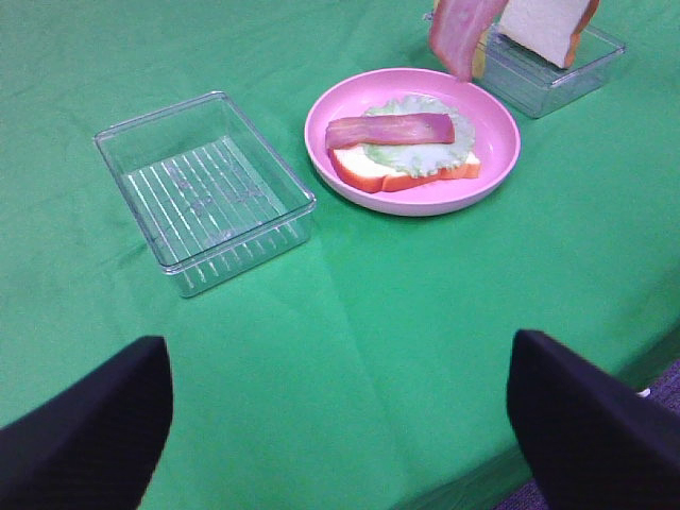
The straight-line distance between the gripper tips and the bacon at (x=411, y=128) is 42 cm.
